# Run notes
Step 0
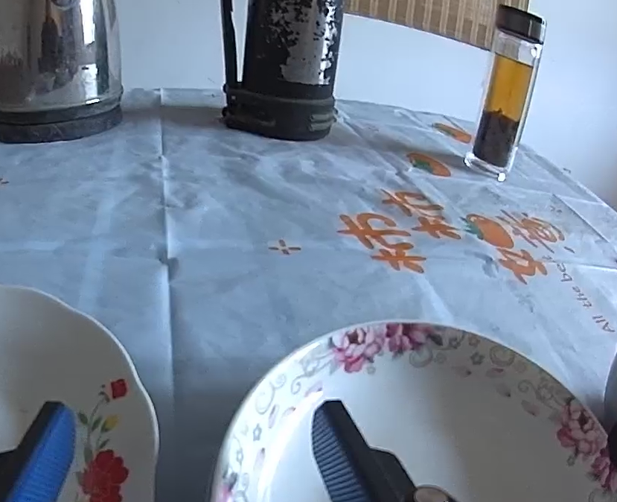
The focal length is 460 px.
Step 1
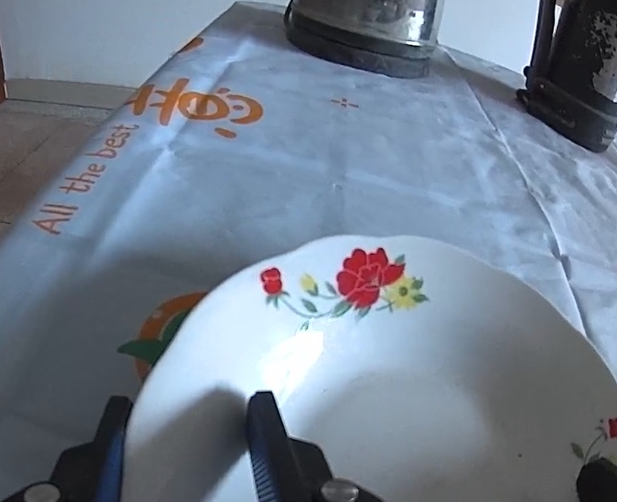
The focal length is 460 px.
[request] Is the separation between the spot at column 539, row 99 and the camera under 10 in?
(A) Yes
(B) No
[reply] (B)
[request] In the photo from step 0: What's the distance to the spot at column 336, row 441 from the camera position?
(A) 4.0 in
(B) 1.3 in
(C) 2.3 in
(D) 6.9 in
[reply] (A)
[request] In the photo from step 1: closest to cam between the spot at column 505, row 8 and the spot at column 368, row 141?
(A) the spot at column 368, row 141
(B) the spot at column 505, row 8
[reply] (A)
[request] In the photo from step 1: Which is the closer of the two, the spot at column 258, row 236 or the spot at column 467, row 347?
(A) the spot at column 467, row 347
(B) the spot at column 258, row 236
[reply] (A)
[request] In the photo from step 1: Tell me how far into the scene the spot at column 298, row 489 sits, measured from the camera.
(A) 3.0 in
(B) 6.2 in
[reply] (A)
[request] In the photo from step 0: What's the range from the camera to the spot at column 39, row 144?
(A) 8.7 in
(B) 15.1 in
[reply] (B)
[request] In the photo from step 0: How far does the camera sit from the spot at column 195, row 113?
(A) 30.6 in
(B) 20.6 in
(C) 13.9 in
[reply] (B)
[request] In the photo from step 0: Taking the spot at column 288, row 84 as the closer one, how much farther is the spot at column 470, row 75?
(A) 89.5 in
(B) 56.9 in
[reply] (B)
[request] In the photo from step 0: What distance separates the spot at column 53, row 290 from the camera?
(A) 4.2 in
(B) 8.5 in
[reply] (B)
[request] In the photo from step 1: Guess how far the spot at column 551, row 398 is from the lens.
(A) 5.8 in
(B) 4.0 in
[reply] (A)
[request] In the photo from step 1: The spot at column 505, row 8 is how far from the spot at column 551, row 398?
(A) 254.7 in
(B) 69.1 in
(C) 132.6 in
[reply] (B)
